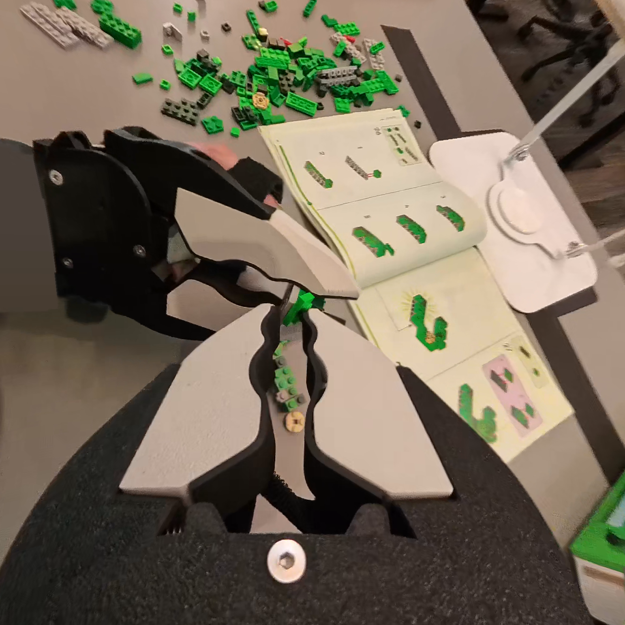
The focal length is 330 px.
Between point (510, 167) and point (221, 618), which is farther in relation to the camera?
point (510, 167)

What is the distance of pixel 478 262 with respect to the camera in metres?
0.374

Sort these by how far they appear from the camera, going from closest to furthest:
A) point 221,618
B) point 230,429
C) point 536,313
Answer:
point 221,618 < point 230,429 < point 536,313

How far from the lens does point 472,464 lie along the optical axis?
0.069 m

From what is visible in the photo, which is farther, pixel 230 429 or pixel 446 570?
pixel 230 429

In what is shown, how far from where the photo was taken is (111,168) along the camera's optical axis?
0.131 meters

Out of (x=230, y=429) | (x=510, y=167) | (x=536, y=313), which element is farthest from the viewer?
(x=510, y=167)

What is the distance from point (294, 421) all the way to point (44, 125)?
313 millimetres

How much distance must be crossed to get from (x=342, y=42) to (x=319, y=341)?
44.4 centimetres

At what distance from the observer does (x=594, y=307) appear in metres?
0.418

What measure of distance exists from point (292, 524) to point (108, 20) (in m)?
0.462

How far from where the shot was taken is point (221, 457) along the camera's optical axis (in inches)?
2.57

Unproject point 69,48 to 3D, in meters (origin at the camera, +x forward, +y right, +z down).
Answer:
(0.294, -0.218, -0.233)

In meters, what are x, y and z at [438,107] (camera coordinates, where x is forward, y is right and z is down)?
(0.448, 0.156, -0.257)

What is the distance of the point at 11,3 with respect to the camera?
11.41 inches

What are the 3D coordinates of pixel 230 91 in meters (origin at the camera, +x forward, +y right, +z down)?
(0.337, -0.084, -0.218)

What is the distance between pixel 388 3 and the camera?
0.488 m

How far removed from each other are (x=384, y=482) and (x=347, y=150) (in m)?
0.366

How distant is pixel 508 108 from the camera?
1.643ft

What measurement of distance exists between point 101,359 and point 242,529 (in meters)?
0.155

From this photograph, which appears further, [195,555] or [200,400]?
[200,400]

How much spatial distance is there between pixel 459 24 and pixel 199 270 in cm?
60.6

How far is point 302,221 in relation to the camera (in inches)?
12.55
